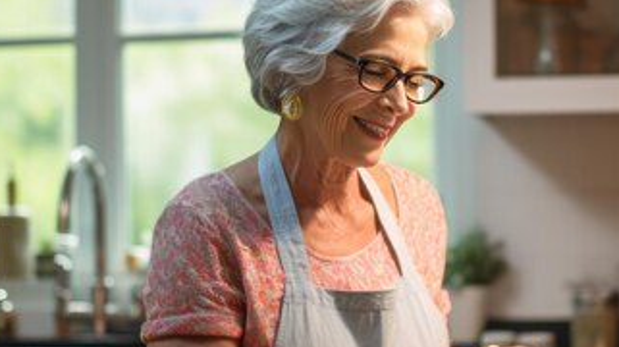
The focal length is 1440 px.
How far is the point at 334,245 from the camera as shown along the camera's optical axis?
2093mm

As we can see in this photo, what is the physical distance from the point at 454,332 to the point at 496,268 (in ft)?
0.67

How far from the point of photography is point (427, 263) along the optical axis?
220 centimetres

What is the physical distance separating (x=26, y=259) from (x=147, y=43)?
26.4 inches

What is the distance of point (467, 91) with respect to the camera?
328 centimetres

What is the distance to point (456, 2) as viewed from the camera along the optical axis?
11.6 ft

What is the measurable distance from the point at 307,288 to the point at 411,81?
323 mm

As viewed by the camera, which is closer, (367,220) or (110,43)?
(367,220)

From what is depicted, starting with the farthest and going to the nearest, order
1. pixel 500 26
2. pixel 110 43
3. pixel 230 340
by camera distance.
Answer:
pixel 110 43
pixel 500 26
pixel 230 340

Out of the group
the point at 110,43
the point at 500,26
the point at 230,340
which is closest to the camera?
the point at 230,340

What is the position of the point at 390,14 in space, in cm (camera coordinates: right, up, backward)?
(11, 22, -200)

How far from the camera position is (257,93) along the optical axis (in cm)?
210

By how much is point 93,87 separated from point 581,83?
4.55ft

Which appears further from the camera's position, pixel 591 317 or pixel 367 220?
pixel 591 317

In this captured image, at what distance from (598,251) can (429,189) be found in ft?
4.50

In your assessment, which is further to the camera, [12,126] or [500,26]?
[12,126]

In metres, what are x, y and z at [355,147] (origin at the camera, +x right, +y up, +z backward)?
(0.06, 0.04, -2.01)

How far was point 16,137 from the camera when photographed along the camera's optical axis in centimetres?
405

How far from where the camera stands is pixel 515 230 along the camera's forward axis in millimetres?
3573

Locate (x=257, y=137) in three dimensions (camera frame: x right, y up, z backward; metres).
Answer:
(-0.14, 0.10, -3.89)

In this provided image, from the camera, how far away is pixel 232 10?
12.7 feet

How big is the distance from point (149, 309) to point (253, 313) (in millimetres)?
142

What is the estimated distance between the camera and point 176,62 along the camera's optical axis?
12.8ft
